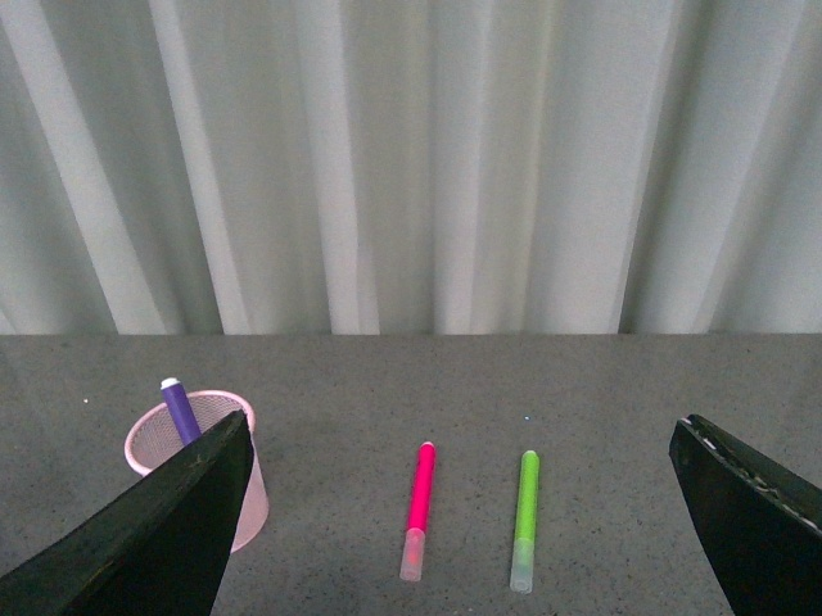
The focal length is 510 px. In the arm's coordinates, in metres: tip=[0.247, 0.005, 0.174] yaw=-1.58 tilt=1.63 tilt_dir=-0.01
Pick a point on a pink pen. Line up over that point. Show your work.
Pink pen: pixel (418, 510)
Where the gripper would land: below the picture
Offset right in the picture ≈ -0.012 m
Offset up in the picture ≈ 0.219 m
Picture right, in the arm's axes = (cos(yaw), sin(yaw)) = (cos(-1.58), sin(-1.58)) = (-0.009, -1.000)
Picture up, in the arm's axes = (-sin(yaw), cos(yaw)) = (1.000, -0.009)
Move = offset right × picture right + offset up × picture up = -0.012 × (-0.009, -1.000) + 0.219 × (1.000, -0.009) = (0.219, 0.010) m
Goal = tip + move = (0.247, 0.005) + (0.219, 0.010) = (0.466, 0.015) m
Distance to move = √(0.219² + 0.010²) = 0.219 m
Lined up already (within 0.02 m)? 0.219 ≥ 0.02, so no
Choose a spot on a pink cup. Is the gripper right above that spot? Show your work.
Pink cup: pixel (252, 511)
Where the gripper would land: below the picture
Offset right in the picture ≈ -0.140 m
Offset up in the picture ≈ 0.204 m
Picture right, in the arm's axes = (cos(yaw), sin(yaw)) = (cos(-1.58), sin(-1.58)) = (-0.009, -1.000)
Picture up, in the arm's axes = (-sin(yaw), cos(yaw)) = (1.000, -0.009)
Move = offset right × picture right + offset up × picture up = -0.140 × (-0.009, -1.000) + 0.204 × (1.000, -0.009) = (0.205, 0.138) m
Goal = tip + move = (0.247, 0.005) + (0.205, 0.138) = (0.452, 0.143) m
Distance to move = √(0.205² + 0.138²) = 0.247 m
Lined up (within 0.02 m)? 0.247 ≥ 0.02, so no
